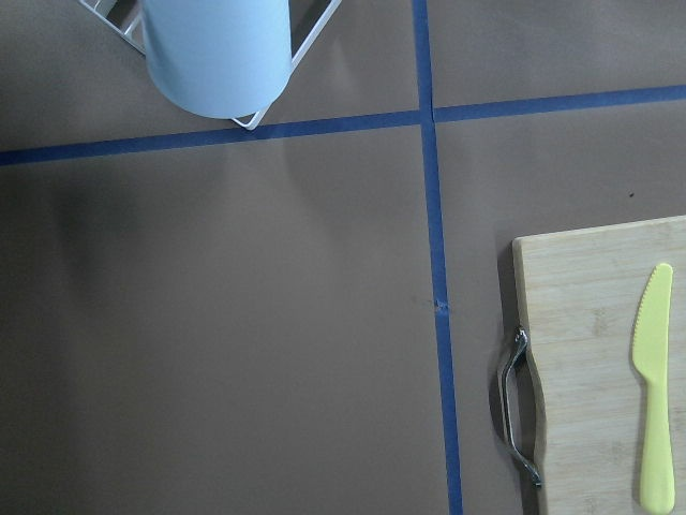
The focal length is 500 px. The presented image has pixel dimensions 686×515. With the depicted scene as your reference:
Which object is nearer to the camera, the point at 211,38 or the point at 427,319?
the point at 211,38

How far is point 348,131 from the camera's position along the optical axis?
343 millimetres

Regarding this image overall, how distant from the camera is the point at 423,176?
0.344 metres

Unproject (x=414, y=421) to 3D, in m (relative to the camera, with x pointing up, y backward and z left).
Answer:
(-0.115, -0.357, -0.051)

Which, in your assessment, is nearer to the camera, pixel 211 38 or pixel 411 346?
pixel 211 38

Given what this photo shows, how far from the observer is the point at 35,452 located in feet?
1.175

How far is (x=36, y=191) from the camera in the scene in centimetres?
34.8

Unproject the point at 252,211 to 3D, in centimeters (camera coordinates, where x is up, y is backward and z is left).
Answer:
(3.4, -34.8, 6.4)

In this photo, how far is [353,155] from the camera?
1.128 feet

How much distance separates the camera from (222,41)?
8.42 inches

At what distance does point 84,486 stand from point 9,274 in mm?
162

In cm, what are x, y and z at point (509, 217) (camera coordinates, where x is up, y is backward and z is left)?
(3.0, -34.5, -11.5)

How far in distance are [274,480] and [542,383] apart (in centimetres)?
20.1

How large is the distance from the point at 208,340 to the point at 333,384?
0.094m

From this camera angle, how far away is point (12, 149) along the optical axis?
347 mm

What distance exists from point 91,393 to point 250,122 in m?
0.222

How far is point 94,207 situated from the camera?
348 millimetres

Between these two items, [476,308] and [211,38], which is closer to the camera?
[211,38]

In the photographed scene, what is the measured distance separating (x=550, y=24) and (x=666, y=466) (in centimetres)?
30.9

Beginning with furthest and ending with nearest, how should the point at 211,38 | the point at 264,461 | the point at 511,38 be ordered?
the point at 264,461 > the point at 511,38 > the point at 211,38

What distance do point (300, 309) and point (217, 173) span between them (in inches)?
4.38

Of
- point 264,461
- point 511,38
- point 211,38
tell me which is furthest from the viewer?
point 264,461

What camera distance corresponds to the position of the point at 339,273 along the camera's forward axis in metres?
0.350
